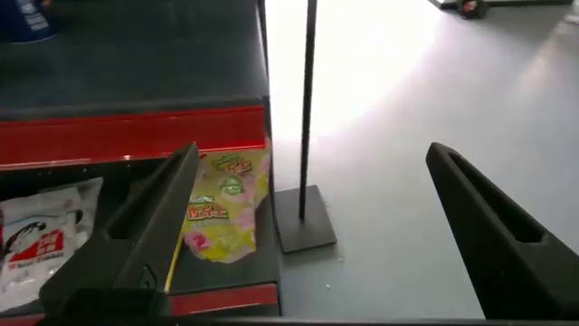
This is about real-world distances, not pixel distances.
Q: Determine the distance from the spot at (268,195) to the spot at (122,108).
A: 18.8 in
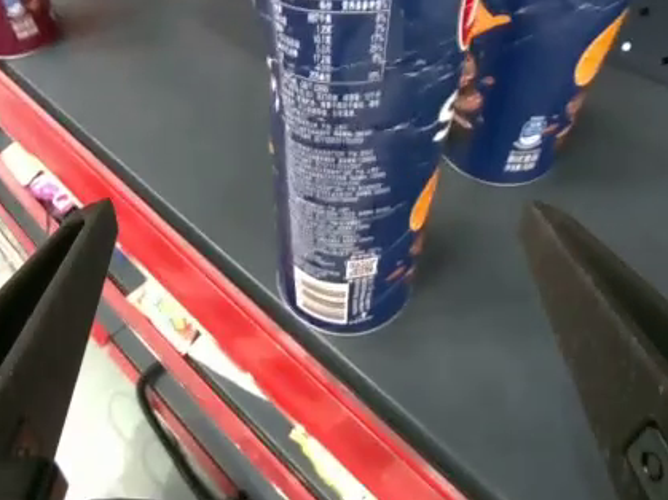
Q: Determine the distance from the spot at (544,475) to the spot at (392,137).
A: 6.0 in
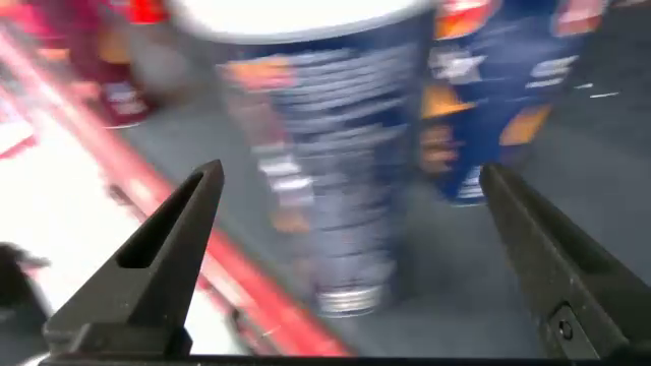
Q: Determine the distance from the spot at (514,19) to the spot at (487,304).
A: 6.8 in
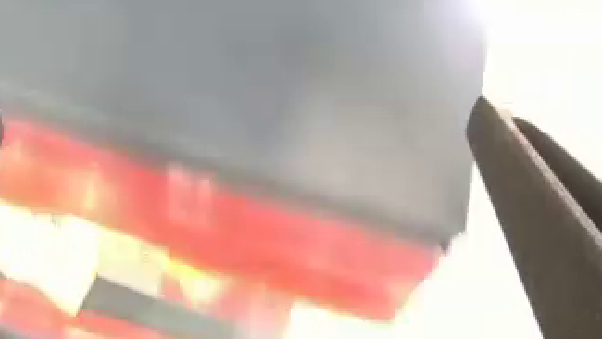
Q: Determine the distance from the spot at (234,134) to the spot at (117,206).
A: 1.8 in
